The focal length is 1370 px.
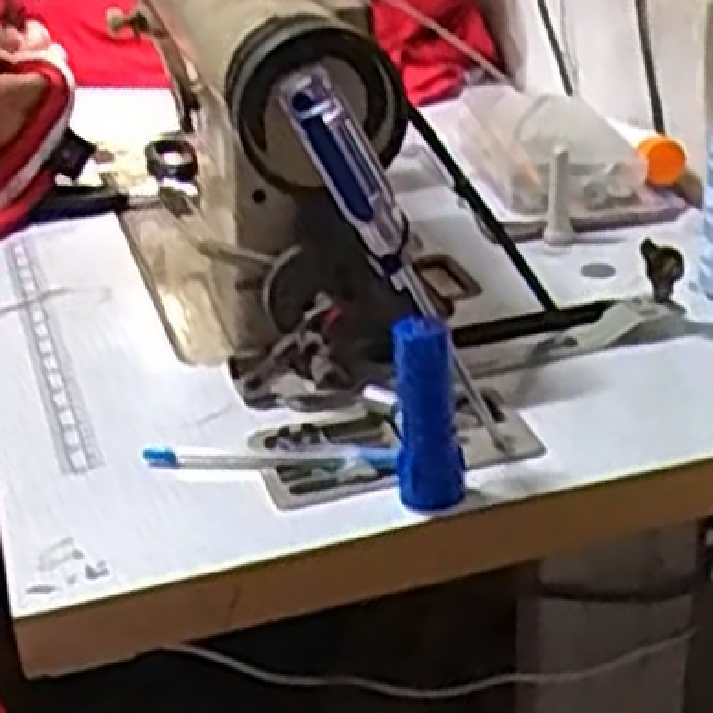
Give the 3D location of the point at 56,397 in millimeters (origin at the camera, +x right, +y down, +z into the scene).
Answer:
(-178, 25, 831)

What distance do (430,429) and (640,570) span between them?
0.845ft

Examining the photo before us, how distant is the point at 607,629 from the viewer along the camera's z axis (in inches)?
34.19

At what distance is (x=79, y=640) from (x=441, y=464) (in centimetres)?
19.4

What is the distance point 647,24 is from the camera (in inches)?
43.60

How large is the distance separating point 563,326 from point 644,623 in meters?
0.20

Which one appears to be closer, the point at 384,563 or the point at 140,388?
the point at 384,563

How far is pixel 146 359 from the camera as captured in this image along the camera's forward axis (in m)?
0.89

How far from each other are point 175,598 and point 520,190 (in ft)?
1.56

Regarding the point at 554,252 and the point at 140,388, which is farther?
the point at 554,252

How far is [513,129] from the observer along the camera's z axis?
1231 mm

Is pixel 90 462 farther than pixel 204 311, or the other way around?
pixel 204 311

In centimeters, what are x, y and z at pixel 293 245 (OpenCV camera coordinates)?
(-3.8, -6.7, 83.7)

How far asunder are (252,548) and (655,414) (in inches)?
10.75

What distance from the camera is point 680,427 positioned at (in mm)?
809

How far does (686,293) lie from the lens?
0.90m

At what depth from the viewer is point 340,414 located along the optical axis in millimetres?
780

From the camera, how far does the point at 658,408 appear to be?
814 mm

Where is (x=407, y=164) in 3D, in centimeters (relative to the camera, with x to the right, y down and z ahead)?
(4.3, -16.0, 115.5)

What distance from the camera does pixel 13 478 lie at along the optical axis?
2.520 feet

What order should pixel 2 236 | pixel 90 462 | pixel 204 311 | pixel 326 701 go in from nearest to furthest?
pixel 90 462 → pixel 204 311 → pixel 2 236 → pixel 326 701

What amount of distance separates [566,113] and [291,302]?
19.69 inches

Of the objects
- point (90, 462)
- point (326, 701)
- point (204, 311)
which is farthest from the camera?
point (326, 701)
